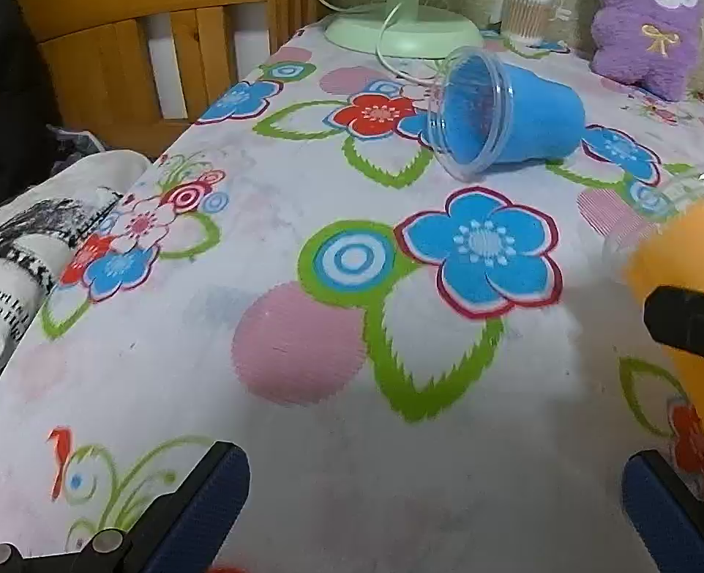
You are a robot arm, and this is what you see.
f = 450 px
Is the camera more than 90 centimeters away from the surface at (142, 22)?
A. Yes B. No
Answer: B. No
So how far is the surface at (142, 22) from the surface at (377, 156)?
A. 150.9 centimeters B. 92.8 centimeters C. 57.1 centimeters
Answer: C. 57.1 centimeters
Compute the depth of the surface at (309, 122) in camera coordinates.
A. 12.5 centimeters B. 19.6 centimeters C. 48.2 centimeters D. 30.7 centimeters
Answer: D. 30.7 centimeters
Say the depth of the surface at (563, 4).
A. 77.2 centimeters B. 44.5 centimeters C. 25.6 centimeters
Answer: B. 44.5 centimeters
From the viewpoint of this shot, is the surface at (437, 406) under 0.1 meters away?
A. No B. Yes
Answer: A. No
